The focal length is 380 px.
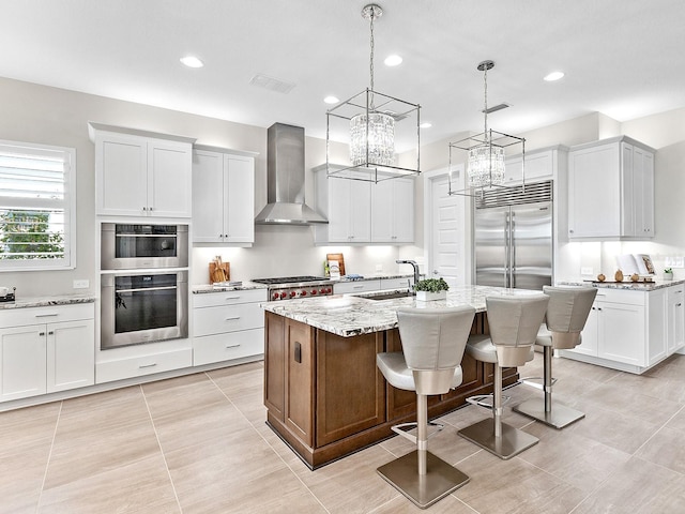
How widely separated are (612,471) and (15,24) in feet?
16.9

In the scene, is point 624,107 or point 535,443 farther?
point 624,107

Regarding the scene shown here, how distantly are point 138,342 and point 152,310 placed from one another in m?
0.35

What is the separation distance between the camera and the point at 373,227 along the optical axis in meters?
6.08

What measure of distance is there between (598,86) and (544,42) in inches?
53.7

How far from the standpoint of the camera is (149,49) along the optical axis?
127 inches

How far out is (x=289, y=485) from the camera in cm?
223

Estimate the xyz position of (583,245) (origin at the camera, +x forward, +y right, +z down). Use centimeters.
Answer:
(504, 320, -15)

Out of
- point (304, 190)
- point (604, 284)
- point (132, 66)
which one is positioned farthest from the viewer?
point (304, 190)

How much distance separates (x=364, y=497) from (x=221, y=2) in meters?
3.28

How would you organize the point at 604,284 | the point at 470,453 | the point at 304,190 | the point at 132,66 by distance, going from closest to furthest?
1. the point at 470,453
2. the point at 132,66
3. the point at 604,284
4. the point at 304,190

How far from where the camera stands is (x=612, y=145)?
4410 mm

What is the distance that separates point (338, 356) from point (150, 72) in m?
3.24

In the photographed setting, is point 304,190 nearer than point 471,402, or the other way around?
point 471,402

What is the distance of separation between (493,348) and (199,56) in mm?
3405

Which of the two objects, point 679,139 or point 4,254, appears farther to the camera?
point 679,139

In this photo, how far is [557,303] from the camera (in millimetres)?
2846

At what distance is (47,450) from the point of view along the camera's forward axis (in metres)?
2.66

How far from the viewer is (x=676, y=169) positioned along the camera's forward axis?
4.71 m

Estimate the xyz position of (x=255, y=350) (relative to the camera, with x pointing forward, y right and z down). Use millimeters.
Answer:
(4613, -1059, 1137)

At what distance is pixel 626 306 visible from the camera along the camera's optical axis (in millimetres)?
4137

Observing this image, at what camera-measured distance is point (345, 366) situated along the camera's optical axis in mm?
2508

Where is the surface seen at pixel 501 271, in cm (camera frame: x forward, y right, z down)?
(532, 223, 20)
